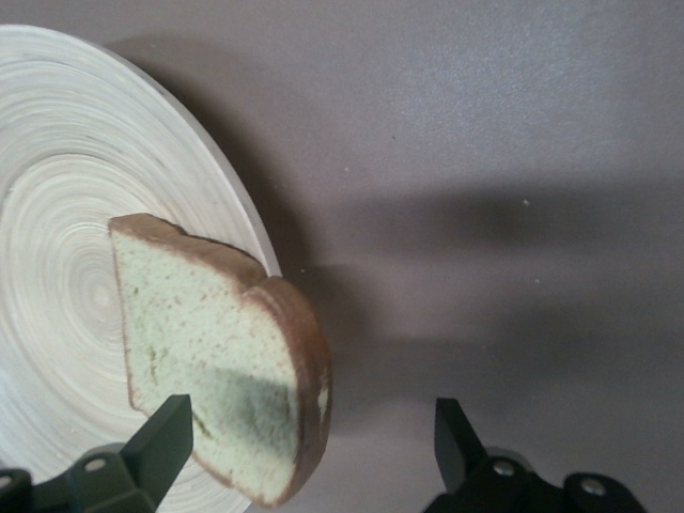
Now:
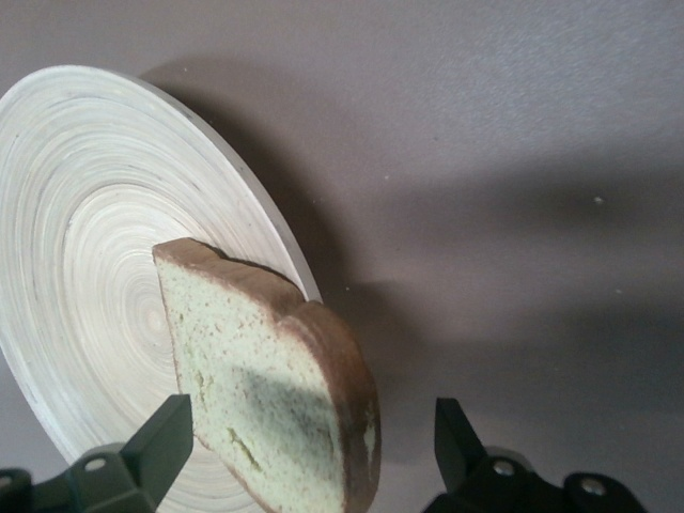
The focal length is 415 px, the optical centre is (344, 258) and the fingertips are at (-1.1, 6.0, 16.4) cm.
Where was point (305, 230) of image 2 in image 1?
[266, 212]
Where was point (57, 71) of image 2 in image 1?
[14, 29]
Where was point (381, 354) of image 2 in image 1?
[331, 332]
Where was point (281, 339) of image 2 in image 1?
[245, 309]
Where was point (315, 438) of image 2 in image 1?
[272, 401]
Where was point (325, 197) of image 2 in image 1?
[287, 183]
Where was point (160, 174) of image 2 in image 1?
[121, 147]
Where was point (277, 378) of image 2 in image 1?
[237, 346]
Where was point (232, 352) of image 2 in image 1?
[191, 323]
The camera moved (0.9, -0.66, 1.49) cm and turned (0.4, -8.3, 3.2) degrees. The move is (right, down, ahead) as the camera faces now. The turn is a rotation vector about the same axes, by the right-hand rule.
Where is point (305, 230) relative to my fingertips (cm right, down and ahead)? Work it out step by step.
In image 1: (266, 212)
Lens distortion: small
Without the rotation = (266, 212) rotated by (-0.4, 8.3, -3.2) degrees = (325, 218)
Disparity in x = 325 - 305 = 20 px
Pixels from centre = 325 - 344 = -19 px
Depth = (focal length * move right - pixels from centre * move ahead) / disparity = (415 * 0.9 - (-19) * 1.49) / 20 = (373.5 - (-28.31)) / 20 = 401.81 / 20 = 20.1 cm
Right of the camera = (x - centre x) * depth / focal length = (305 - 344) * 20.1 / 415 = -1.9 cm
Down from the camera = (y - centre y) * depth / focal length = (230 - 258) * 20.1 / 415 = -1.4 cm
From the fingertips = (right, down, depth) - fingertips = (-1.9, -1.4, 20.1) - (-1.1, 6.0, 16.4) = (-0.8, -7.4, 3.7) cm
Would closing now pinch that exact spot? no
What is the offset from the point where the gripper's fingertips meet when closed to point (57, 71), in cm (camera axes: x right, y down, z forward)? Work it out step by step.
In image 1: (14, 29)
Lens distortion: small
Without the rotation = (14, 29) rotated by (-0.4, 8.3, -3.2) degrees = (93, 70)
Disparity in x = 93 - 57 = 36 px
Pixels from centre = 93 - 344 = -251 px
Depth = (focal length * move right - pixels from centre * move ahead) / disparity = (415 * 0.9 - (-251) * 1.49) / 36 = (373.5 - (-373.99)) / 36 = 747.49 / 36 = 20.8 cm
Right of the camera: about -14.6 cm
Down from the camera: about -9.5 cm
From the fingertips = (right, down, depth) - fingertips = (-14.6, -9.5, 20.8) - (-1.1, 6.0, 16.4) = (-13.5, -15.5, 4.4) cm
Would closing now pinch that exact spot? no
